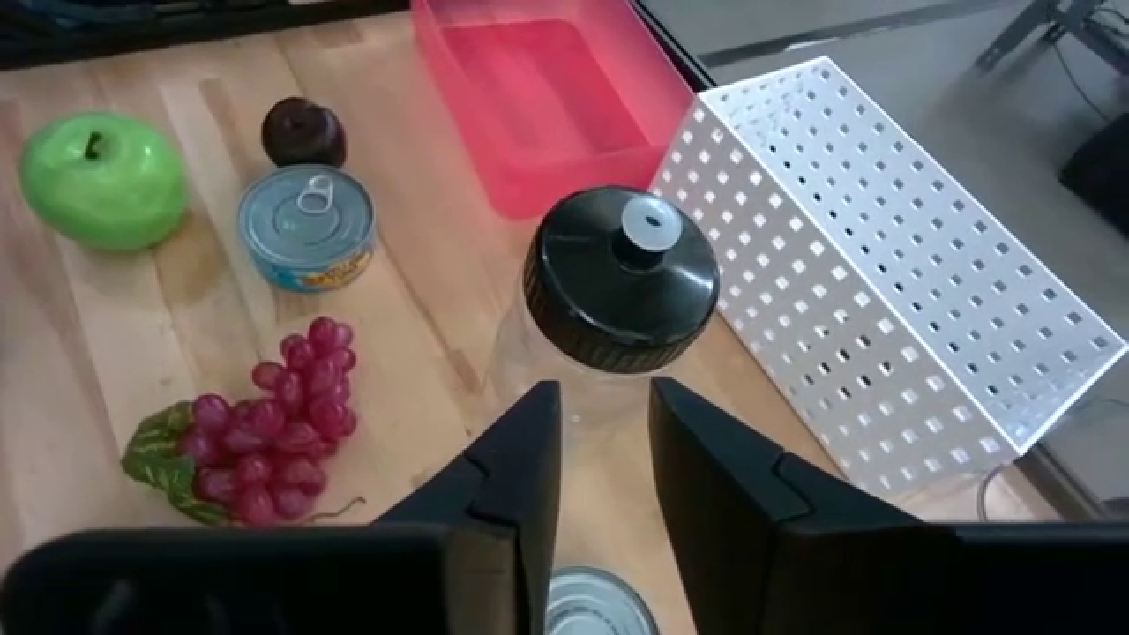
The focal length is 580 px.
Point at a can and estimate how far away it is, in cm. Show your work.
Pixel: (307, 214)
Edges: (239, 228), (374, 228)
Size in pixels = 374 - 239 = 135 px
Actual size ≈ 8.2 cm
Depth = focal length · actual size / size in pixels = 580 · 8.2 / 135 = 35.2 cm
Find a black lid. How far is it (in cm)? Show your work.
Pixel: (621, 283)
Edges: (535, 238), (704, 322)
Size in pixels = √((704 - 535)² + (322 - 238)²) = 189 px
Actual size ≈ 6.2 cm
Depth = focal length · actual size / size in pixels = 580 · 6.2 / 189 = 19.0 cm
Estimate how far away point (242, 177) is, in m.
0.42
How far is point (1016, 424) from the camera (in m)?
0.34
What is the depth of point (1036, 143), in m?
2.33
